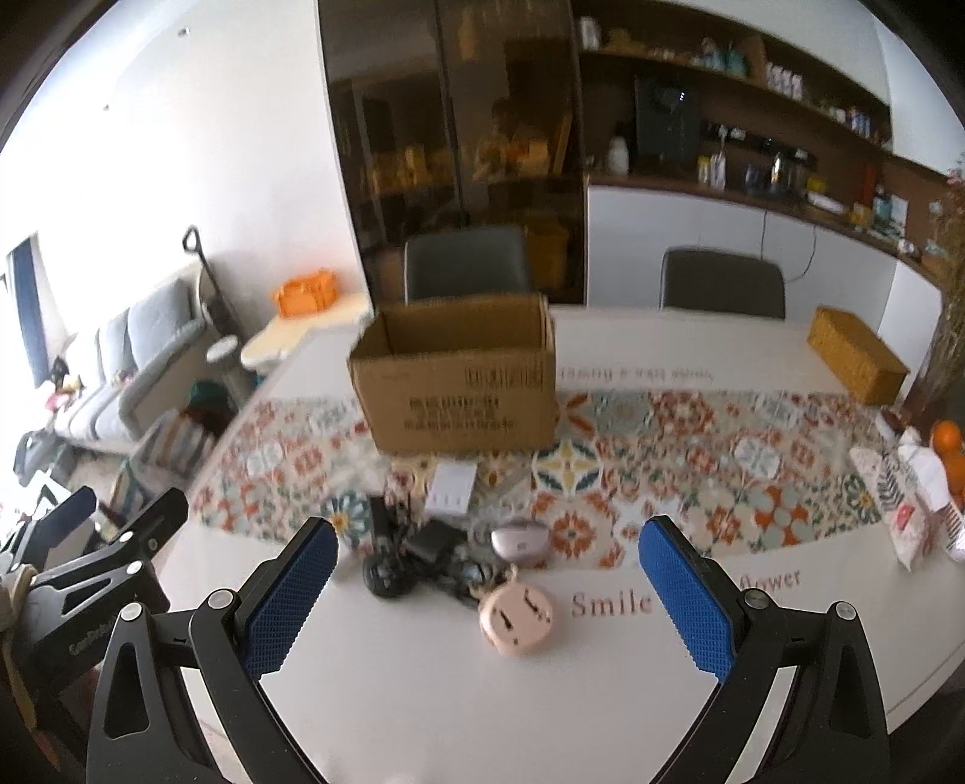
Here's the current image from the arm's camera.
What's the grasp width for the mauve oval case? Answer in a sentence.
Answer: The true width of the mauve oval case is 5.9 centimeters.
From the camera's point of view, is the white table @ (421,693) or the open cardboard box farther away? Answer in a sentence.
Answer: Of the pair the open cardboard box and the white table, the one farther out is the open cardboard box.
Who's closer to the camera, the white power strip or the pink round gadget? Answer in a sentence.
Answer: Of the white power strip and the pink round gadget, the camera is closer to the pink round gadget.
